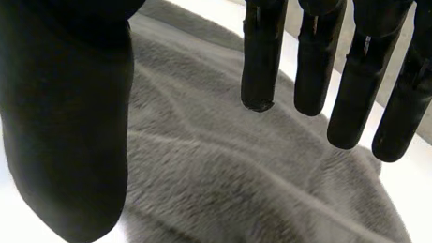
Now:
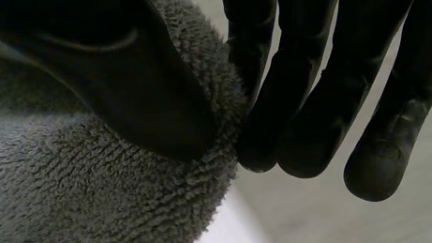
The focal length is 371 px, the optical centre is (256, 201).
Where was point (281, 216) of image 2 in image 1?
out of view
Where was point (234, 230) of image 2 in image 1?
out of view
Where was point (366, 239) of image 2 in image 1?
out of view
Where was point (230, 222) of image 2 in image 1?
out of view
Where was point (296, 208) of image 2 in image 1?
out of view
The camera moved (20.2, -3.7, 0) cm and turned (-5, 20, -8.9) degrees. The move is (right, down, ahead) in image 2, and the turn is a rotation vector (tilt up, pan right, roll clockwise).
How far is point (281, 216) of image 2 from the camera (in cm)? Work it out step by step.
Match in image 1: out of view, so can't triangulate
Estimated depth ≈ 64.2 cm
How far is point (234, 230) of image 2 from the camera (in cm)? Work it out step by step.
Match in image 1: out of view, so can't triangulate
Estimated depth ≈ 64.1 cm
